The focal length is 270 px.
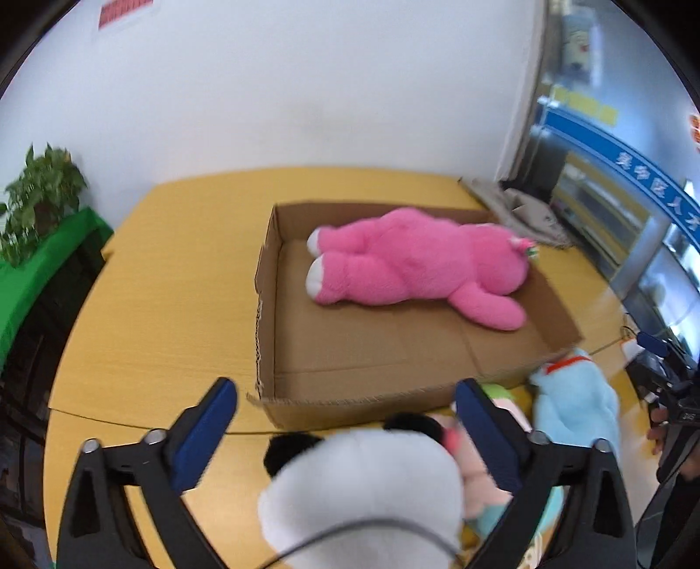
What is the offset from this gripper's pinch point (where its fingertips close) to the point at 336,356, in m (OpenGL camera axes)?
(-0.013, -0.034, -0.205)

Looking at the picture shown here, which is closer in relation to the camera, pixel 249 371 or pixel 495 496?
pixel 495 496

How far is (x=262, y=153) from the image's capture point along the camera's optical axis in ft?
2.452

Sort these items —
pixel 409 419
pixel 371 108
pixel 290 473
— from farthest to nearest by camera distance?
pixel 371 108 > pixel 409 419 > pixel 290 473

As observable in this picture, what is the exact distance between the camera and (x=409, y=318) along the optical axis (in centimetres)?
38.9

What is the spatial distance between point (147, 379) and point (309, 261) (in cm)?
32.0

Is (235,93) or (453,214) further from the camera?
(235,93)

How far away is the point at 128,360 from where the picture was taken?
0.290m

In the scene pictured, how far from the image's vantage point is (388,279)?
0.362m

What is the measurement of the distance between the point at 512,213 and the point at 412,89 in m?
0.506

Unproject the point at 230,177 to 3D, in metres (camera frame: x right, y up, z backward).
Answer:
(-0.363, 0.389, -0.724)

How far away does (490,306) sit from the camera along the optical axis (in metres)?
0.366

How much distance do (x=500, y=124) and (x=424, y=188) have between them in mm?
488

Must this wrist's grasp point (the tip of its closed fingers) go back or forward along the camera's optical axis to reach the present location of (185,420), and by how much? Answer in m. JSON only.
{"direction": "back", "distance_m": 0.057}

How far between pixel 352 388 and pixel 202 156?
84.6 cm

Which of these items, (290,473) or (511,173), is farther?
(511,173)

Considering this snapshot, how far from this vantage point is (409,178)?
81.9 cm

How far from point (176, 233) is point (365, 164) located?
645 mm

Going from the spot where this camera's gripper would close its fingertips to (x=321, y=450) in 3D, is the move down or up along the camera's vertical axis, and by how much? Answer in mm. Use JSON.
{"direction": "down", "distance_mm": 68}

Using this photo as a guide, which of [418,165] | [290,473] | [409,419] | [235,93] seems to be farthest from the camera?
[418,165]

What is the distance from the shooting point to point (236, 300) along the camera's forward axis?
38.9 centimetres

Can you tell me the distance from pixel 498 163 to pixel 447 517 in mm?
1178

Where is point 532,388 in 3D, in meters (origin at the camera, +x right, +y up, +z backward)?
(0.280, -0.130, -0.319)

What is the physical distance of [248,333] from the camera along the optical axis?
352mm

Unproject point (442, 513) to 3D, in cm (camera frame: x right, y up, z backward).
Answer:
(6.7, -14.7, -13.6)

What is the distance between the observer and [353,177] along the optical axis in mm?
764

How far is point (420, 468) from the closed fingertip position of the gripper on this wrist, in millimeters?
100
